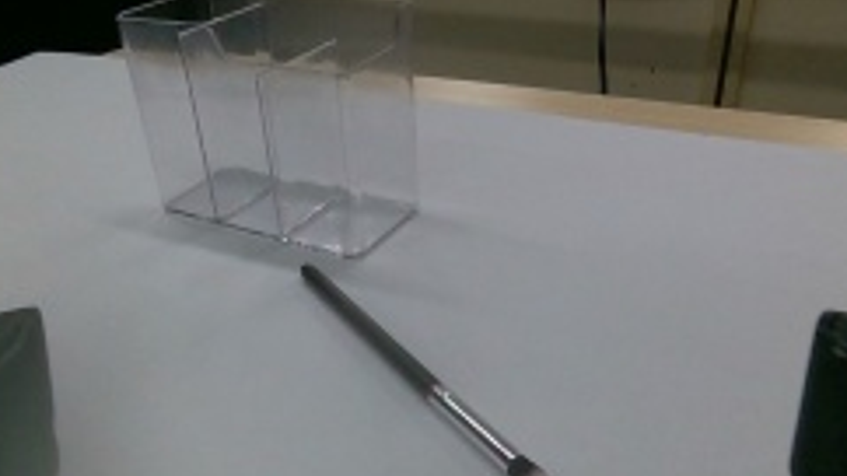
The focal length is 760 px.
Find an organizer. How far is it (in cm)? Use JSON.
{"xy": [285, 120], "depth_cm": 31.8}
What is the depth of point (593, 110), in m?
0.52
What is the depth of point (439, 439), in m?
0.24
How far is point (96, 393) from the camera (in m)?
0.28
